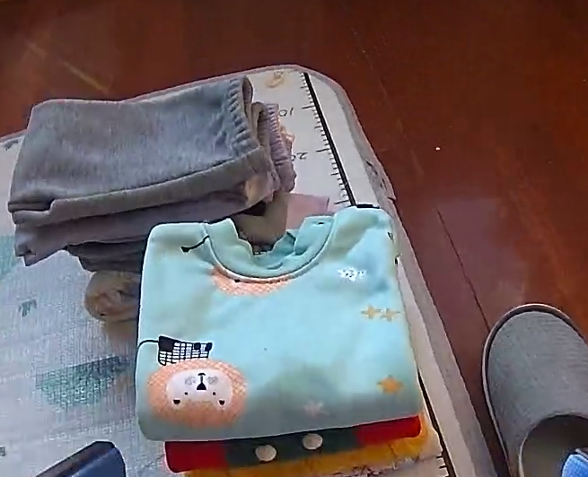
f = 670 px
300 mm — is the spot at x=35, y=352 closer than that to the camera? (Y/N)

N

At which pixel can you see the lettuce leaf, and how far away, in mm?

I don't see a lettuce leaf.

